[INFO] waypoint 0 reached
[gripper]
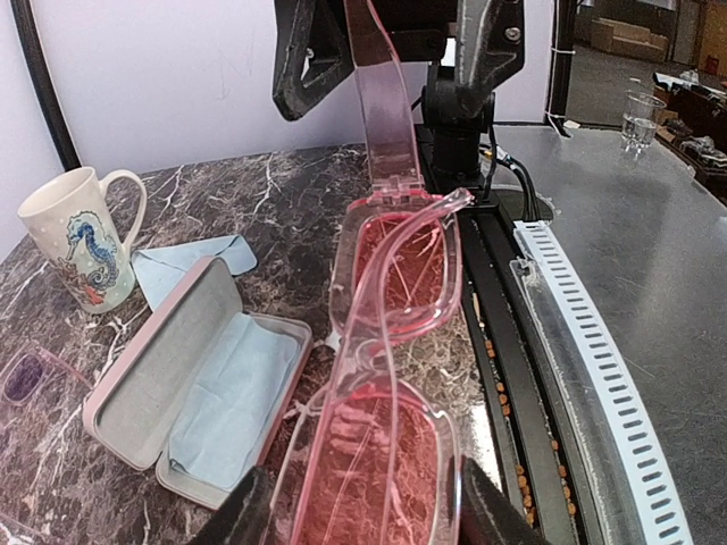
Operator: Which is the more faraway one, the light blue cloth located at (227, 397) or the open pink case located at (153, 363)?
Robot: The light blue cloth
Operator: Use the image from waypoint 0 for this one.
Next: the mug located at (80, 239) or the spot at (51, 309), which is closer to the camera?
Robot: The mug located at (80, 239)
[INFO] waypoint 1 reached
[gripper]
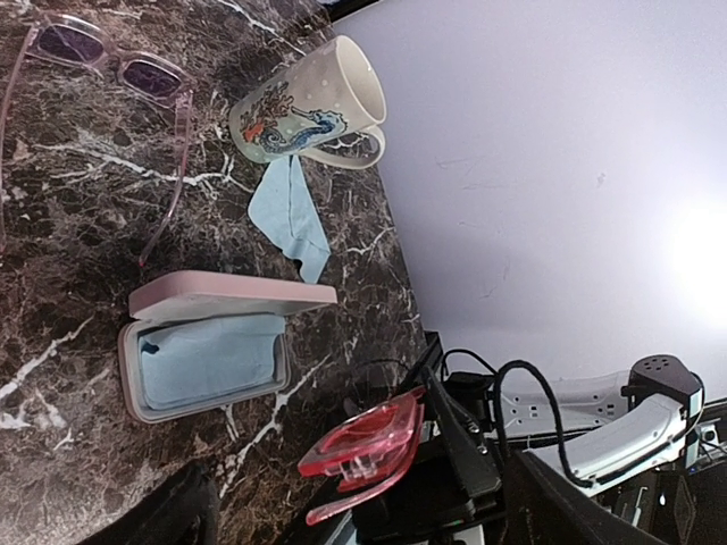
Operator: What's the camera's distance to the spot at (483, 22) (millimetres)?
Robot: 621mm
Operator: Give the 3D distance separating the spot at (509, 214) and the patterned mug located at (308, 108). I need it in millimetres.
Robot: 496mm
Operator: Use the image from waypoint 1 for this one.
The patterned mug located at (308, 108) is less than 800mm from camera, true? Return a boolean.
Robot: True
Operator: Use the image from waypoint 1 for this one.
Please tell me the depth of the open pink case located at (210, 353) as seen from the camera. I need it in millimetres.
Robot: 285mm
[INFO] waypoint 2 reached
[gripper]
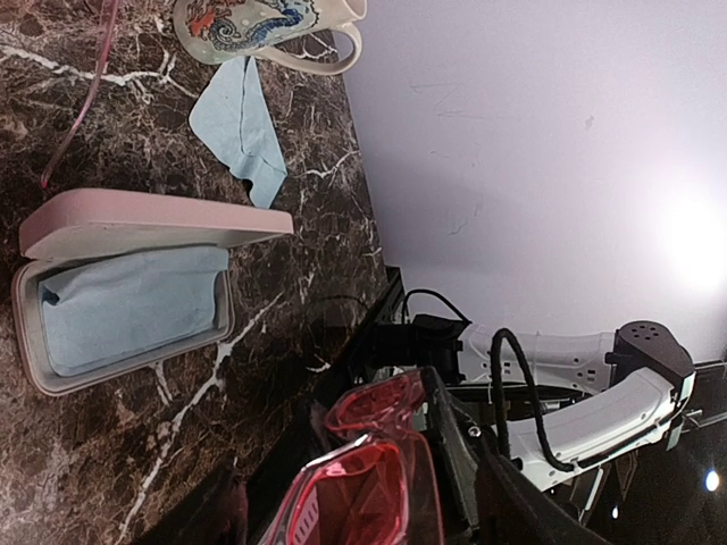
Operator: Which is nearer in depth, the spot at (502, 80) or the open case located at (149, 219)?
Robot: The open case located at (149, 219)
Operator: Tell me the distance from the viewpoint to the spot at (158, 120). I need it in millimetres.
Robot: 243mm
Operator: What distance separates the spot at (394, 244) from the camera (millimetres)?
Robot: 742mm
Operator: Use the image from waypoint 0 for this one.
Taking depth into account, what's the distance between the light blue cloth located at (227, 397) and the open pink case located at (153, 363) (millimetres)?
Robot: 65mm
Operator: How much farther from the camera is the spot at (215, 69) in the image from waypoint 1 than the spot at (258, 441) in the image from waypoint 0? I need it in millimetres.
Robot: 110mm
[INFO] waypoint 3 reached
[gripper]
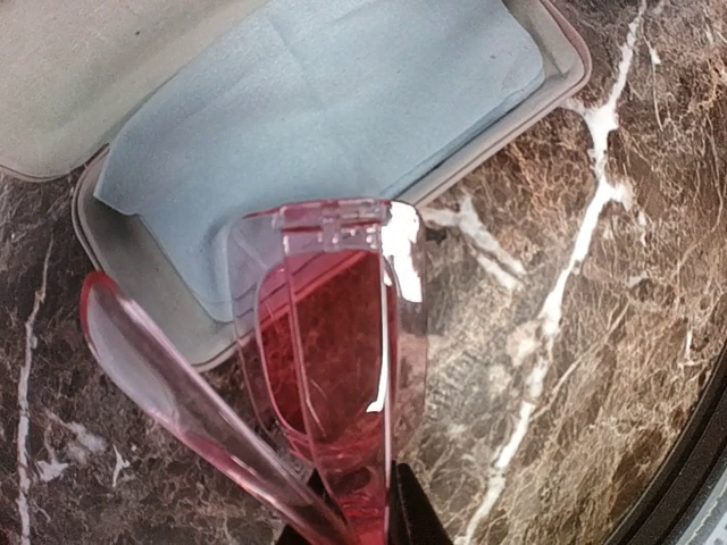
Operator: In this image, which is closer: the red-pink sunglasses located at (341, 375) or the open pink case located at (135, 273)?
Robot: The red-pink sunglasses
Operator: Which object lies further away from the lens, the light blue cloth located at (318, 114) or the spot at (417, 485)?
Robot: The light blue cloth located at (318, 114)
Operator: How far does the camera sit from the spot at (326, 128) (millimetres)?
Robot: 106mm
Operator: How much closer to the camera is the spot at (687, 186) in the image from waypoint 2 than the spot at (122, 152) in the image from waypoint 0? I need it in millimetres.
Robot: 205mm
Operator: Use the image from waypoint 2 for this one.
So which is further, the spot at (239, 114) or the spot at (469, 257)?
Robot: The spot at (469, 257)
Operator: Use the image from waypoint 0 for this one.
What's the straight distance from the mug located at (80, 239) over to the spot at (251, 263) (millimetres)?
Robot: 182mm
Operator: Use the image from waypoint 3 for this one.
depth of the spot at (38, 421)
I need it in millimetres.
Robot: 105mm
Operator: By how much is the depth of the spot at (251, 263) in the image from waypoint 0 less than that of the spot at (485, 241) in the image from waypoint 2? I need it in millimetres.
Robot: 276mm
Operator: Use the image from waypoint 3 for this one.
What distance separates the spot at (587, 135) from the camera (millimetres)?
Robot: 114mm
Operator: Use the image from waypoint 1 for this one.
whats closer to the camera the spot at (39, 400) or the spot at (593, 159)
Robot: The spot at (39, 400)
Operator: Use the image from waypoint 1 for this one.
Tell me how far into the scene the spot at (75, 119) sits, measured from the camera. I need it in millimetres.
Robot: 215mm
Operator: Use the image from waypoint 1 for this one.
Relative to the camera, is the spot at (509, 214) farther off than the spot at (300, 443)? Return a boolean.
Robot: True
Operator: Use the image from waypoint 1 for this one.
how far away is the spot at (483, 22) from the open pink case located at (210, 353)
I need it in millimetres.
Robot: 740mm
